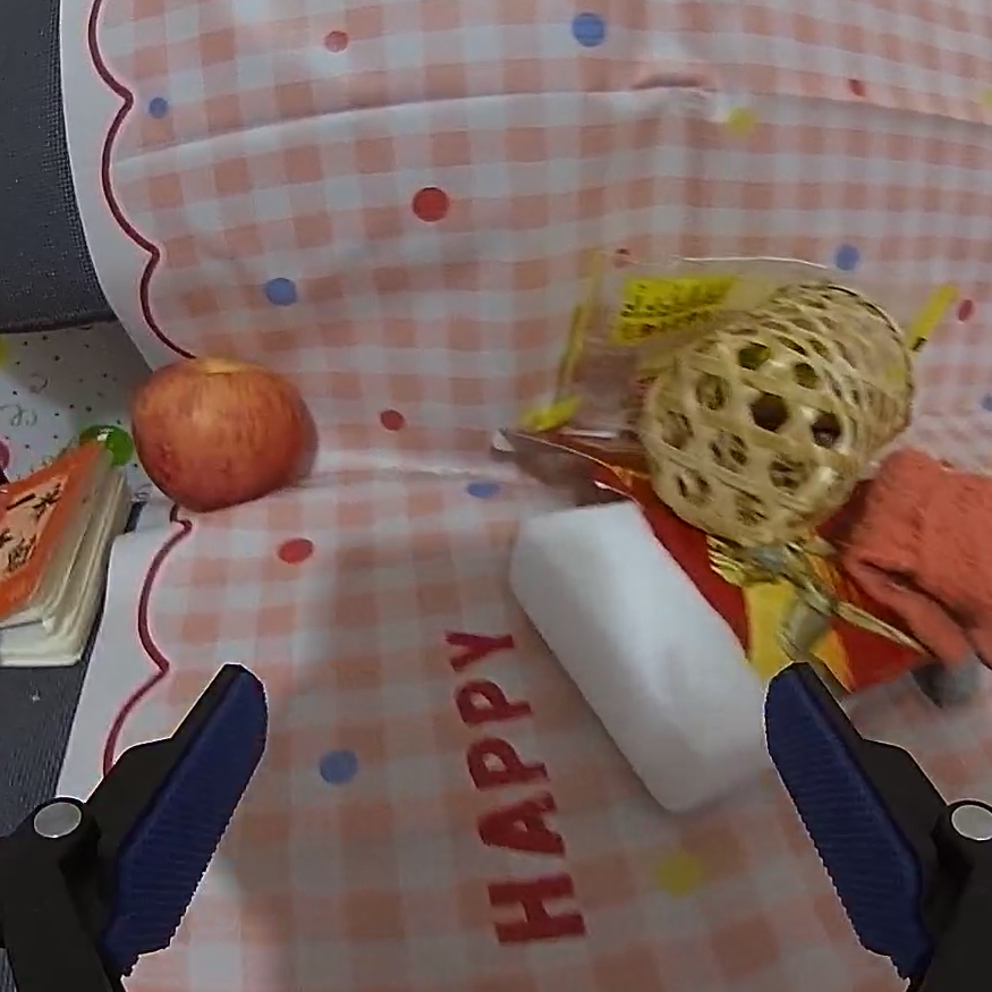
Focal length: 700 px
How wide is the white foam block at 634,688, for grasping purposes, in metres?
Looks like 0.05 metres.
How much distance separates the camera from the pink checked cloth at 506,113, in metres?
I'd estimate 0.25 metres.
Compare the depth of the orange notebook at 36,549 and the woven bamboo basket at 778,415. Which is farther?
The orange notebook is further away.
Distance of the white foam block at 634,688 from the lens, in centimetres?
Somewhere near 18 centimetres.
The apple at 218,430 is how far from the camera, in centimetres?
That's 28 centimetres.
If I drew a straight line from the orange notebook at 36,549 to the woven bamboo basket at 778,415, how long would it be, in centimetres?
Around 27 centimetres, point to point.
